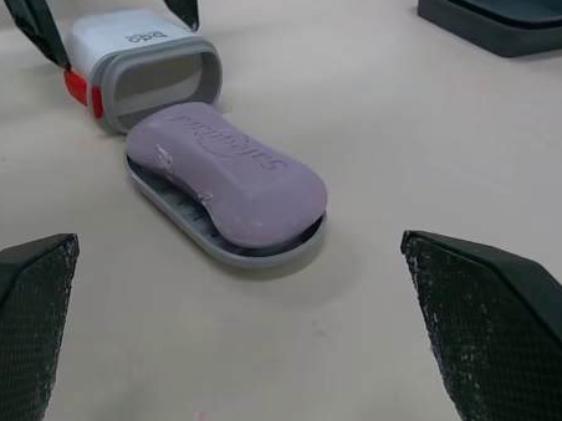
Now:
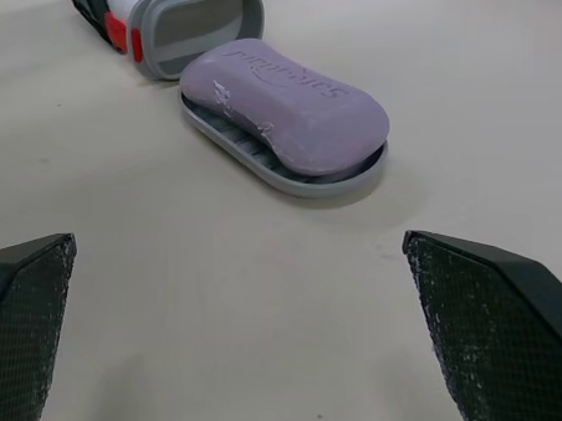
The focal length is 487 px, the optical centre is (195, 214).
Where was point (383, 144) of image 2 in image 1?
[322, 215]
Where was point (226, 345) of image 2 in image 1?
out of view
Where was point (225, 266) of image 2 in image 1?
[159, 340]
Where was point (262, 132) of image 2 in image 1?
[202, 200]
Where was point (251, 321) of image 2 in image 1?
[180, 402]
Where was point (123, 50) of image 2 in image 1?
[82, 103]
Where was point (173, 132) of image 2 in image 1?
[119, 192]
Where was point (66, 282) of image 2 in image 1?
on the gripper
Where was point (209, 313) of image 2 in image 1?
[138, 392]
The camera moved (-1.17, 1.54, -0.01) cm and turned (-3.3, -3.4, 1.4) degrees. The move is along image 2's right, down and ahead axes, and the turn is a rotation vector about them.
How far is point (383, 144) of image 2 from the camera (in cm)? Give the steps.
In image 1: (322, 215)
Lens distortion: small
Corrected for the turn = (322, 215) rotated by (3.3, 3.4, -1.4) degrees = (353, 183)
Parallax in y = 183 - 144 = 39 px
Pixels from centre = 183 - 214 = -31 px
Depth = (focal length * move down - pixels from centre * move ahead) / parallax = (487 * 1.54 - (-31) * (-0.01)) / 39 = (749.98 - 0.31) / 39 = 749.67 / 39 = 19.2 cm
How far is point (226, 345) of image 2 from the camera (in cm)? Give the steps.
In image 1: out of view, so can't triangulate
Depth: about 14.4 cm
